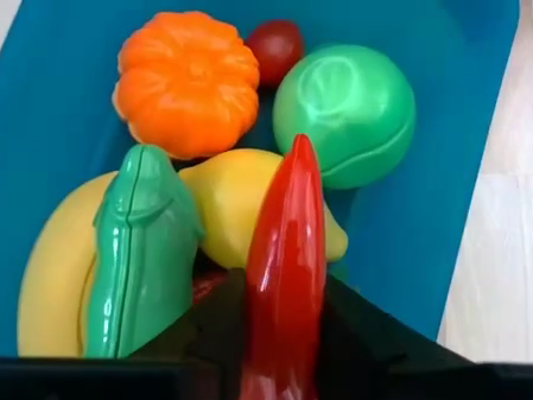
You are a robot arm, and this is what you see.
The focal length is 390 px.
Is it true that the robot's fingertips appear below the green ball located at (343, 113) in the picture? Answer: Yes.
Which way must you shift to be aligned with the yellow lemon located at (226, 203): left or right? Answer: Left.
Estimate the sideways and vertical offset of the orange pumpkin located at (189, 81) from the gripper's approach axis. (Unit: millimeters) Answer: 27 millimeters to the left, 54 millimeters up.
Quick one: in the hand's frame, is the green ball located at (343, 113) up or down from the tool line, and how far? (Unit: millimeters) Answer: 45 millimeters up.
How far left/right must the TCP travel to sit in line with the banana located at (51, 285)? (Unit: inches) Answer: 2.6 inches to the left.
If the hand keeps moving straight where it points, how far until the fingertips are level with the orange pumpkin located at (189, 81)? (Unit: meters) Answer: Approximately 0.035 meters.
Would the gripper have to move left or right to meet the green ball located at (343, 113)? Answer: Right.
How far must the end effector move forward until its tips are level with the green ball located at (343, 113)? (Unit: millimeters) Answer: Approximately 25 millimeters.
